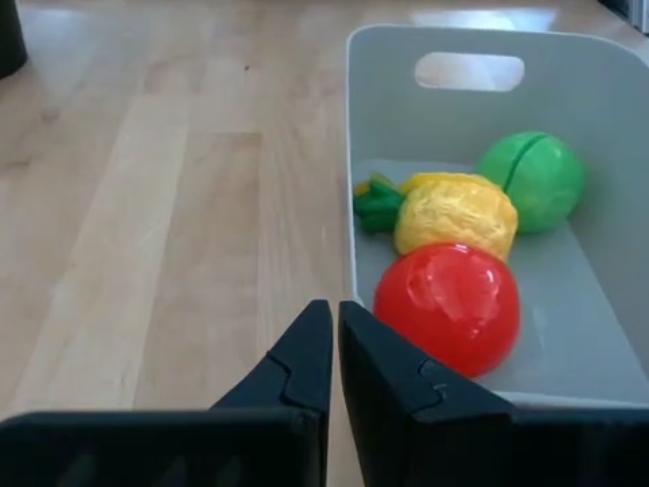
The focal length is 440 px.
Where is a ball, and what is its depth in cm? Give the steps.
Pixel: (446, 299)
Endpoints: (397, 261), (514, 341)
Size in pixels = √((514 − 397)² + (341 − 261)²) = 142 px
True size ≈ 5.0 cm
Depth = focal length × true size ÷ size in pixels = 440 × 5.0 ÷ 142 = 15.5 cm
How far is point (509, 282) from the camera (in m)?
0.159
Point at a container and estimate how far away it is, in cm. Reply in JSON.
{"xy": [621, 275], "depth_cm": 20.1}
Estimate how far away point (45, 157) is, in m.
0.272
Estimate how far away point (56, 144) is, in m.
0.282
